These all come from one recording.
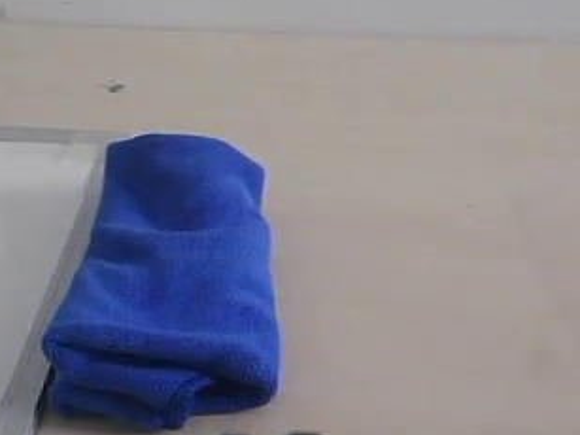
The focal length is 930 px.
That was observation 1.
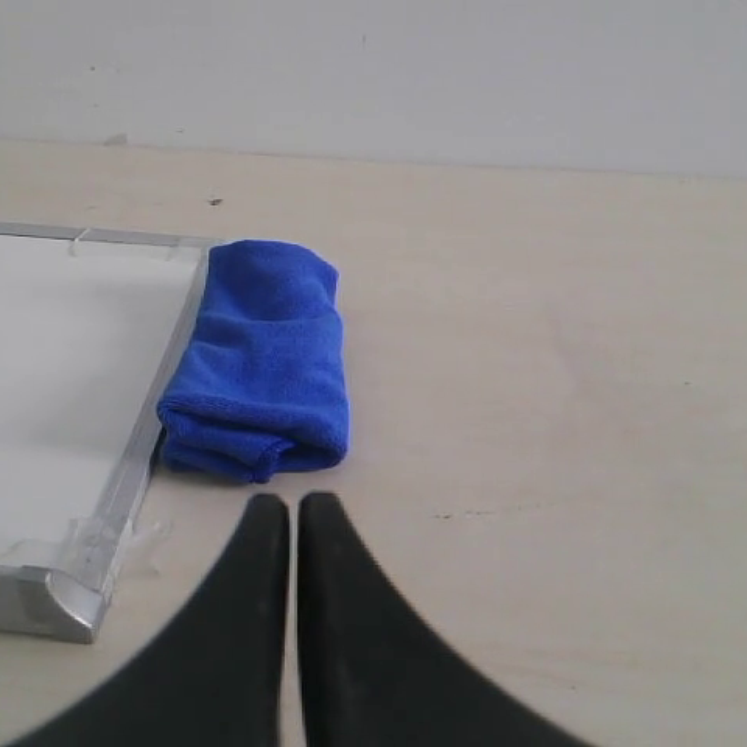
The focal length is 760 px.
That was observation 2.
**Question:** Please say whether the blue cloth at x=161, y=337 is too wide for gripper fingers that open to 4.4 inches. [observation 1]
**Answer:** No.

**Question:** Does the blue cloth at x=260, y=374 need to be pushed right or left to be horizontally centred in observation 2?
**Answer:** right

